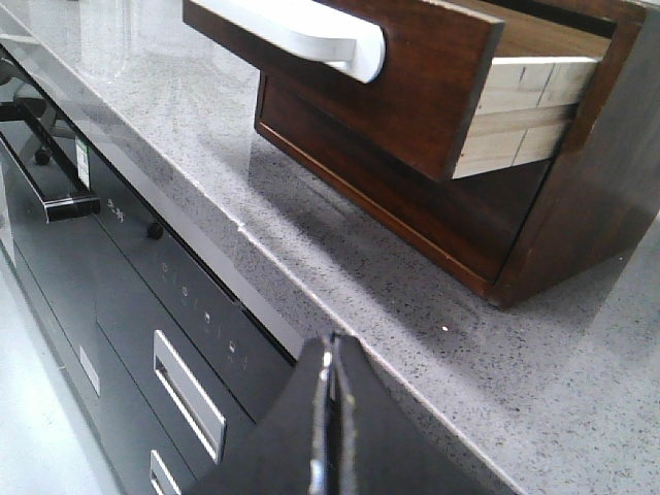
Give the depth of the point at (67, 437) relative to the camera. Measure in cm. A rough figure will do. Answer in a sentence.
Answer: Looking through the camera, the point at (67, 437) is about 109 cm away.
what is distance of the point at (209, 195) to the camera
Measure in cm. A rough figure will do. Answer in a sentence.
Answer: The point at (209, 195) appears at a camera distance of 42 cm.
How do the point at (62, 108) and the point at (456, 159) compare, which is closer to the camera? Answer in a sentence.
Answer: Of the point at (62, 108) and the point at (456, 159), the shallower in depth is the point at (456, 159).
